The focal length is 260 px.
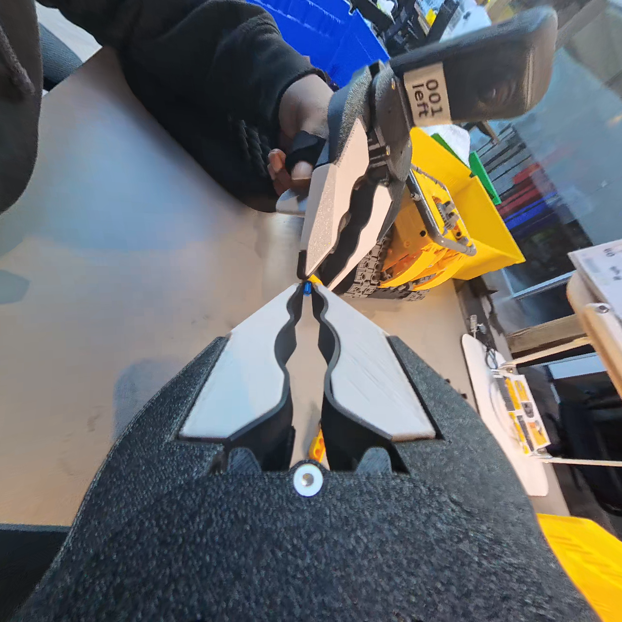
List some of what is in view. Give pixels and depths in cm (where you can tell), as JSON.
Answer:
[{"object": "yellow connector", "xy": [316, 278]}, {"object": "yellow tracked model", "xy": [420, 256], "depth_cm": 23.2}]

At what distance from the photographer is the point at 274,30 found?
21.5 cm

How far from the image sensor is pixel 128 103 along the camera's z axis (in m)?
0.225

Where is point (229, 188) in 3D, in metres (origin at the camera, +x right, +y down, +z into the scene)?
(-0.078, -0.118, 0.251)

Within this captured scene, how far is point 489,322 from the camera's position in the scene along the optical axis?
1.830 feet

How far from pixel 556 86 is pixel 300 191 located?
6.131 metres

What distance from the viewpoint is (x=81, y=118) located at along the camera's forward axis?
19.5 cm

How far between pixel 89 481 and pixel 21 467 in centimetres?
2.7

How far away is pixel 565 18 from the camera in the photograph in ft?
13.244

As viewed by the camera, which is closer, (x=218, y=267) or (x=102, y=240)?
(x=102, y=240)

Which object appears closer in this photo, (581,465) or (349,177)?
(349,177)

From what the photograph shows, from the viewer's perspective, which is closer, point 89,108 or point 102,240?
point 102,240

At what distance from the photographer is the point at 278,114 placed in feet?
0.716

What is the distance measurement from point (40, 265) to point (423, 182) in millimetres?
297

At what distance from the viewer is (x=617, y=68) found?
348.2 centimetres

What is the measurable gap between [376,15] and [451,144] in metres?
1.756

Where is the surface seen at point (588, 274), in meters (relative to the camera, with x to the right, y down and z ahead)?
(0.367, -0.048, 0.346)

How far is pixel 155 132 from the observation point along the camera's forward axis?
0.759ft
